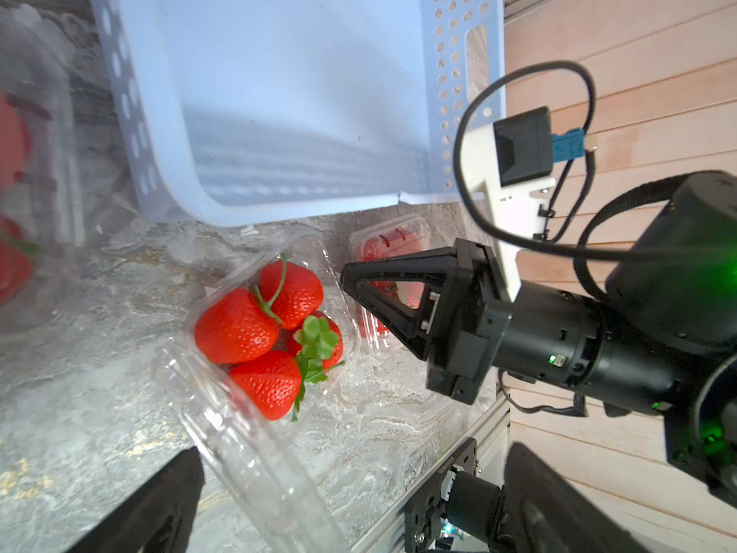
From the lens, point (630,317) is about 16 cm away.
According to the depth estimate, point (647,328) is 16 cm from the camera.
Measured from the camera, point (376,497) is 30 cm away.
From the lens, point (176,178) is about 9 cm away.
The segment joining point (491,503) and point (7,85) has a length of 50 cm.
